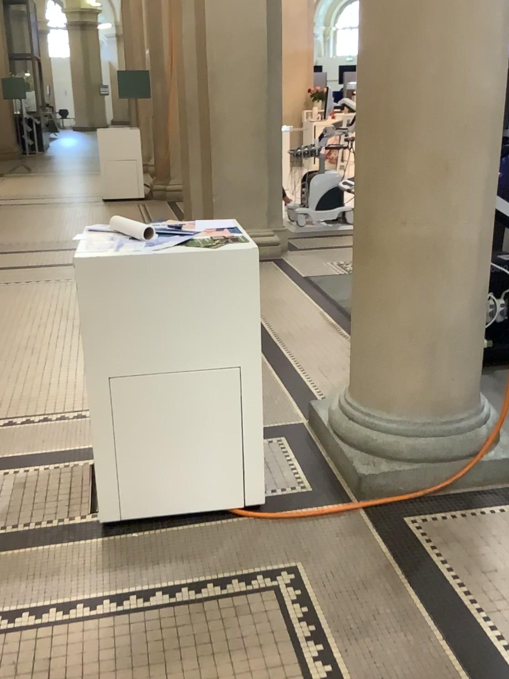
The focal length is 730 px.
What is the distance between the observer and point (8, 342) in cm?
457

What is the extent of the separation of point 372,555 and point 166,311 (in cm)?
107

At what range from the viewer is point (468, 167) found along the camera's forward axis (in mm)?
2563

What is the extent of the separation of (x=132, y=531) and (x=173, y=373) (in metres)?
0.60

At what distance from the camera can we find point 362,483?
2836 mm

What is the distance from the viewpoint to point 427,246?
103 inches

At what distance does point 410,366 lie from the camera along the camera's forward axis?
279 cm

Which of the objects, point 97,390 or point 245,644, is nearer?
point 245,644

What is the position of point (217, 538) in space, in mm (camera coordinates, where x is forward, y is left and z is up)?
(2581, 127, -693)

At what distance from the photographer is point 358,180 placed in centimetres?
268

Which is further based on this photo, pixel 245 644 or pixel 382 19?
pixel 382 19

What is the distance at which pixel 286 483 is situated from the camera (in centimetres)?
291

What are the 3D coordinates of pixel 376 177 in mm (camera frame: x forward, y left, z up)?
(2632, -439, 586)

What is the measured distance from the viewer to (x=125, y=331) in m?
2.44

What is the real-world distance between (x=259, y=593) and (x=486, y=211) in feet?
5.08

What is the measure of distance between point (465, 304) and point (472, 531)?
2.69ft

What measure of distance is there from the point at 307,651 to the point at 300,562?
1.33 feet

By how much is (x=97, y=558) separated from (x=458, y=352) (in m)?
1.51

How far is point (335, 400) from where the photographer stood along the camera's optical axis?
3.06 metres

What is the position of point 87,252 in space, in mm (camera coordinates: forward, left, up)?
(2401, 546, 283)
